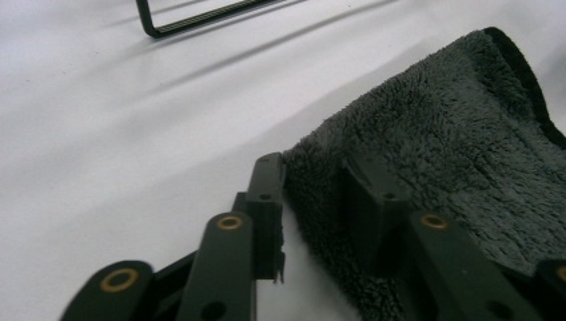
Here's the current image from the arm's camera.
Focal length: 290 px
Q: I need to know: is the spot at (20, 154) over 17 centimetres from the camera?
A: no
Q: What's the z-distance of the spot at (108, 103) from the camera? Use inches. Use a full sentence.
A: The distance between the lens and the spot at (108, 103) is 4.5 inches.
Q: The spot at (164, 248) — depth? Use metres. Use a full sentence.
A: Along the camera's viewing axis, the spot at (164, 248) is 0.099 metres out.
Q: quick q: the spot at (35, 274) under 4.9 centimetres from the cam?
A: no
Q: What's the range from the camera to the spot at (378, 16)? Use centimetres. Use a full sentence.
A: The depth of the spot at (378, 16) is 17.9 centimetres.
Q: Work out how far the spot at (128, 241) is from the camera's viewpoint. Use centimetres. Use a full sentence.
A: Looking through the camera, the spot at (128, 241) is about 9.7 centimetres away.
